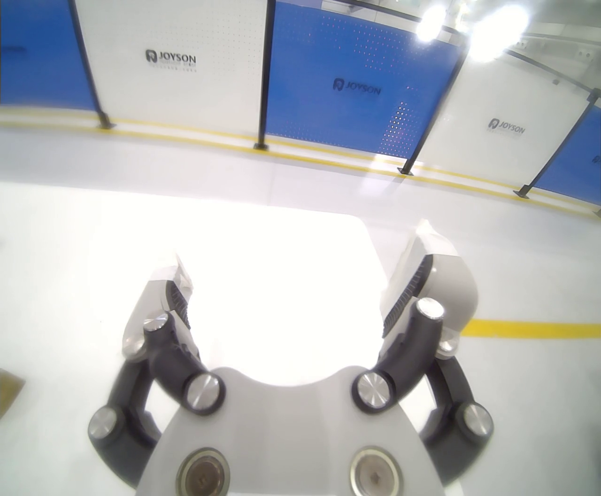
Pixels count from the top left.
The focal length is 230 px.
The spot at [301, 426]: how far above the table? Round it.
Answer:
22 centimetres
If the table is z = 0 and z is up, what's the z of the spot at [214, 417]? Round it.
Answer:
22 centimetres
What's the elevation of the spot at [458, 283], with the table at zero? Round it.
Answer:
23 centimetres
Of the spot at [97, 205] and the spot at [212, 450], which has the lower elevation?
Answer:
the spot at [97, 205]
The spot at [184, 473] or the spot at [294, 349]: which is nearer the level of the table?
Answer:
the spot at [294, 349]
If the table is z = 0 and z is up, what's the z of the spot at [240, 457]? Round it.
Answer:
22 centimetres
